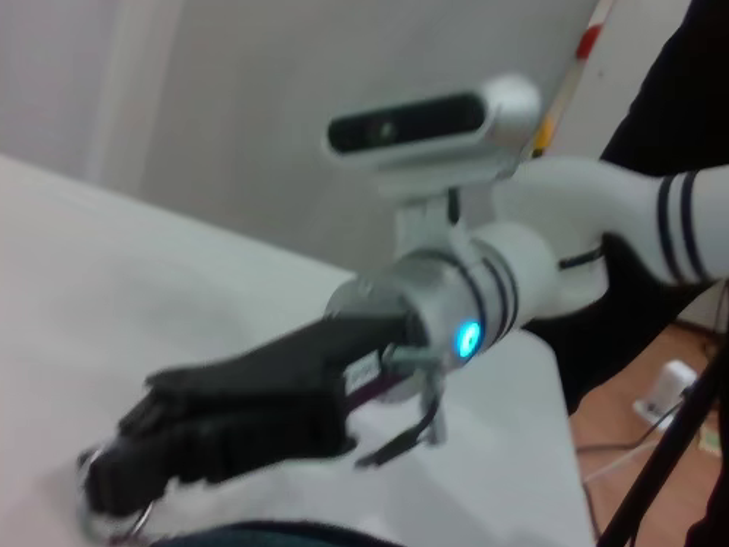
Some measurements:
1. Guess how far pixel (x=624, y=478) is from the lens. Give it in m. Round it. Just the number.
1.8
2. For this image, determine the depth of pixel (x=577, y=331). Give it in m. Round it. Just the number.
1.1
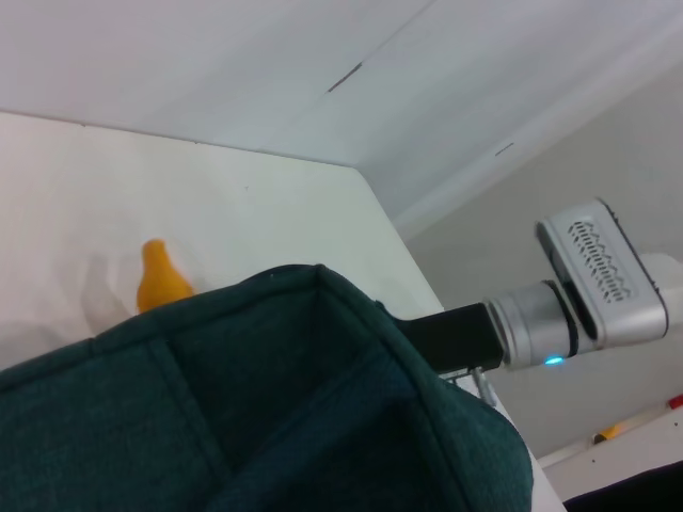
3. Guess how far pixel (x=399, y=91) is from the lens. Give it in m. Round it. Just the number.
0.7
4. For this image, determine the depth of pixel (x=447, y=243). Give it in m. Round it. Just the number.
1.6
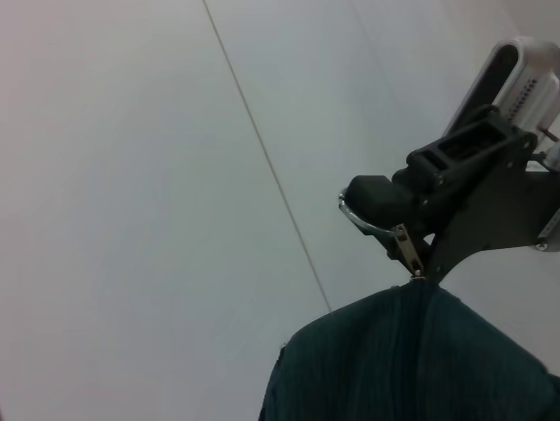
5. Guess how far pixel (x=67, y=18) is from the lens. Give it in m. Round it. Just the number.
0.6
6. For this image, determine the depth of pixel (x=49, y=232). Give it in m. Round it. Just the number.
0.5
